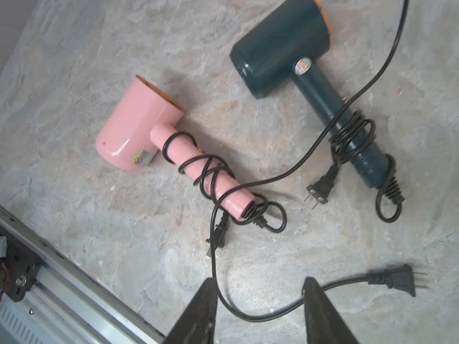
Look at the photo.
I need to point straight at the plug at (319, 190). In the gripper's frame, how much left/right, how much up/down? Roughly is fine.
right 3 inches, down 2 inches
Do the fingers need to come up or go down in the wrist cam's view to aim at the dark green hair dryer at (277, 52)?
up
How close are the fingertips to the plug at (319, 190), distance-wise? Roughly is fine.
roughly 7 inches
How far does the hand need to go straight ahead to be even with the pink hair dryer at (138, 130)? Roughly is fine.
roughly 8 inches
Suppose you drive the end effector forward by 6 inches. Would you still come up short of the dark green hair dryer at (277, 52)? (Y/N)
Y
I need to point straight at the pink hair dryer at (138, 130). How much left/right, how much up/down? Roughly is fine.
left 6 inches, up 0 inches
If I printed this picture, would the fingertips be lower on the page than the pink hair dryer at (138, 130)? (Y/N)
Y
